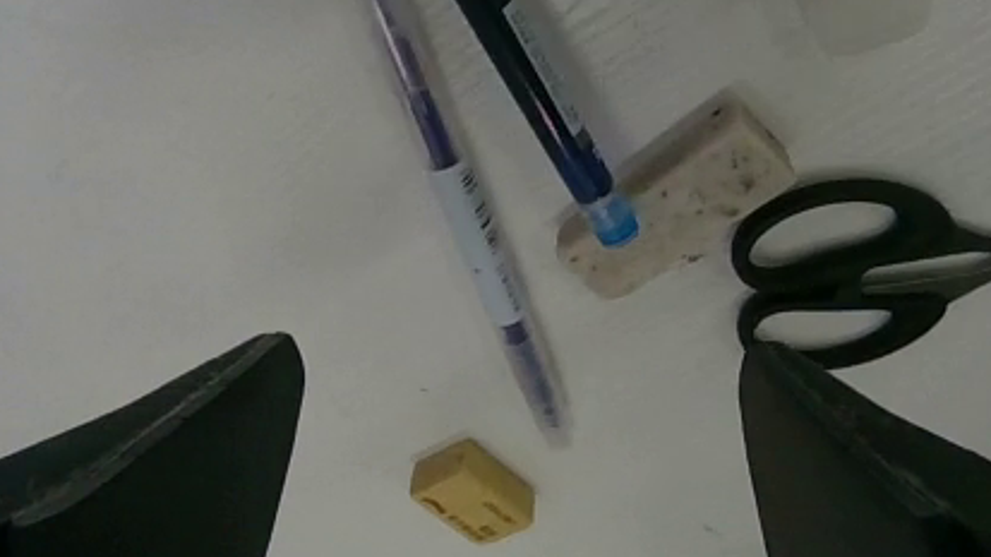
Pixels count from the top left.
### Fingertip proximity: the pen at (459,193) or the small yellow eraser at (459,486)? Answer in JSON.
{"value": "pen"}

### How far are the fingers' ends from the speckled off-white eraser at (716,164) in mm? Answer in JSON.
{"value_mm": 72}

